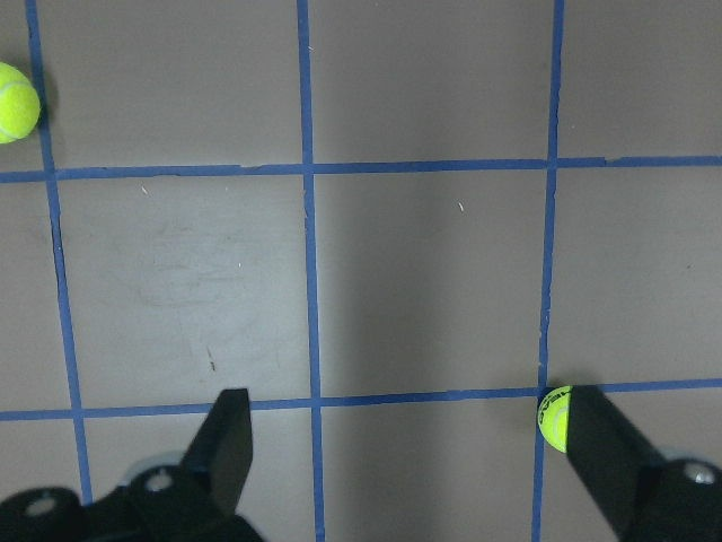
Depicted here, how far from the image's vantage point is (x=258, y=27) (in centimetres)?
47.8

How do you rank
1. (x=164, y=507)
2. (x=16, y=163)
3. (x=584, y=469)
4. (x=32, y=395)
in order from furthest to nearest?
(x=32, y=395), (x=16, y=163), (x=584, y=469), (x=164, y=507)

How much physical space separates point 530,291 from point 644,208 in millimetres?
142

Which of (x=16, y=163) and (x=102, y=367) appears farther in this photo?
(x=102, y=367)

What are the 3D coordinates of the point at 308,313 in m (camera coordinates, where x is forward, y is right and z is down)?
(0.529, -0.062, 0.044)

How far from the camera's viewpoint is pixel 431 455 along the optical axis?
566 mm

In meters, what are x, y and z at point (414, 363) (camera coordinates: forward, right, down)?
(0.546, 0.046, 0.097)

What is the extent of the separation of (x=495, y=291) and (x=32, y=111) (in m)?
0.456

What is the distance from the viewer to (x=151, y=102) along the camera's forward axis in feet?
1.585

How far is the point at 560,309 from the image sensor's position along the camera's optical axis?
1.795ft

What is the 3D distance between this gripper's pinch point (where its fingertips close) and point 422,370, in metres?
0.397

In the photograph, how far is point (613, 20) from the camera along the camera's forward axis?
19.67 inches

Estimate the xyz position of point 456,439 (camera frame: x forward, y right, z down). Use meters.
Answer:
(0.565, 0.092, 0.183)

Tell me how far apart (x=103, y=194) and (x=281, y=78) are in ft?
0.655

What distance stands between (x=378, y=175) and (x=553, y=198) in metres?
0.176

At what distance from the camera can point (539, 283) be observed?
21.29 inches

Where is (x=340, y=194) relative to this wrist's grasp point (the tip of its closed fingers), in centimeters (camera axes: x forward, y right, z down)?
(35.1, -4.1, -11.0)

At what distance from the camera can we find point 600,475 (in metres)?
0.122

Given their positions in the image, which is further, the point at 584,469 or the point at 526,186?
the point at 526,186

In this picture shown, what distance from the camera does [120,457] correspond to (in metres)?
0.541

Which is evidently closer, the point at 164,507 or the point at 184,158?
the point at 164,507

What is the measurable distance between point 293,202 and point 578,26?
0.317 metres

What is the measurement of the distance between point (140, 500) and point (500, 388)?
505 mm

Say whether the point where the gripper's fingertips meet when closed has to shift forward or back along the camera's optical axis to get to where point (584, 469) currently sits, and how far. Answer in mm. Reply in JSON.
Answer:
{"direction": "back", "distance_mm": 27}

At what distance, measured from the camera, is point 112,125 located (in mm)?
484

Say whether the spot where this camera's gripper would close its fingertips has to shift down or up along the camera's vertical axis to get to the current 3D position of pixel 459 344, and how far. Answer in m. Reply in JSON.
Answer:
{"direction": "down", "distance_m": 0.040}

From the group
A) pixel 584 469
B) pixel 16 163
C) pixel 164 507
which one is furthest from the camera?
pixel 16 163
